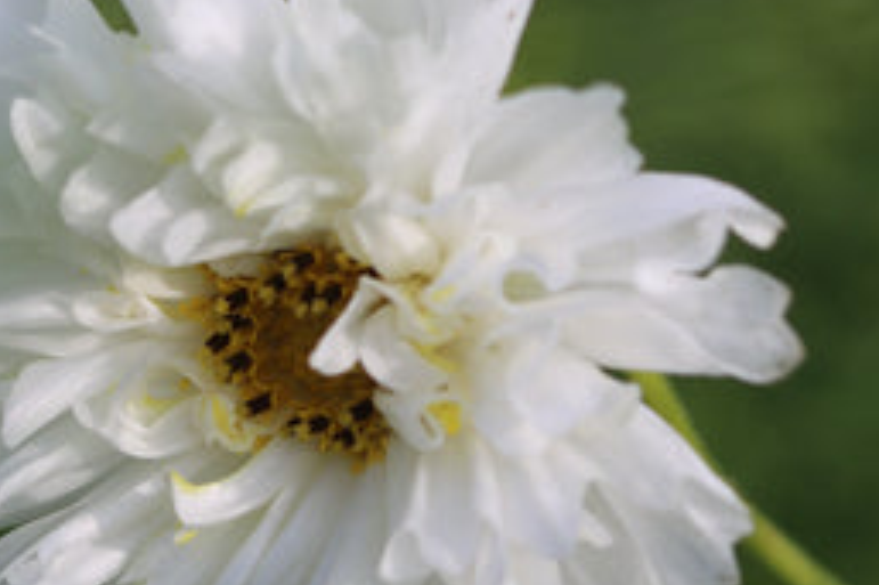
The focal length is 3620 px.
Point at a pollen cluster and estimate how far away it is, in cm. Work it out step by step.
Position in the image: (285, 347)
Endpoints: (254, 271), (357, 466)
Apparent size = √((357 - 254)² + (466 - 271)²) = 221 px
Real size ≈ 1.5 cm
Depth = focal length · real size / apparent size = 3620 · 1.5 / 221 = 24.6 cm
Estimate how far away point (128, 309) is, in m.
0.240
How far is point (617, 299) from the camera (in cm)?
22.7
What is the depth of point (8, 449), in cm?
23.6
